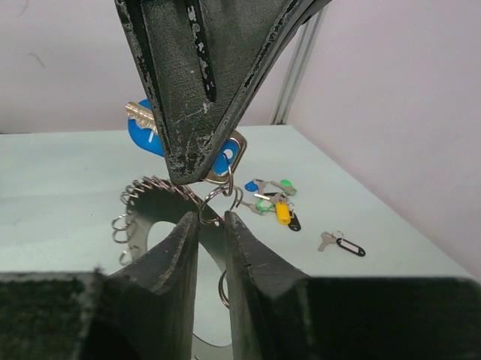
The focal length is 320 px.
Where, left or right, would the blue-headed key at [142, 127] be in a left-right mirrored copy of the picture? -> Right
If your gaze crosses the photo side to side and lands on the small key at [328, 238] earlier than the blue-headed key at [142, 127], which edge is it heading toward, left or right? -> Left
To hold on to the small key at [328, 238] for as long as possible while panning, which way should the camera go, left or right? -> Right
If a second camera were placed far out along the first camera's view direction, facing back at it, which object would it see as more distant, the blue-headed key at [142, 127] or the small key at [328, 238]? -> The blue-headed key
